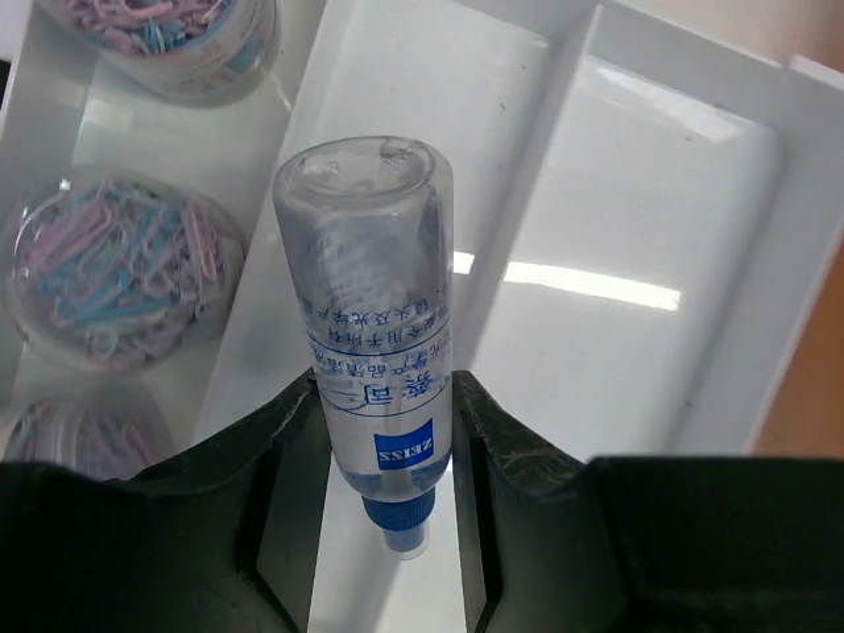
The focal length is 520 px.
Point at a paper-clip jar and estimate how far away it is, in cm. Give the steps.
Pixel: (121, 264)
Endpoints: (102, 369), (133, 174)
Size in the image = √((133 - 102)² + (369 - 174)²) = 197 px
Actual size ≈ 6.0 cm
Distance = focal length · actual size / size in the image = 520 · 6.0 / 197 = 15.8 cm
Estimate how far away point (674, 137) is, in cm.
19.2
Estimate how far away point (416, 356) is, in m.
0.10
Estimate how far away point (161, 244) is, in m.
0.15
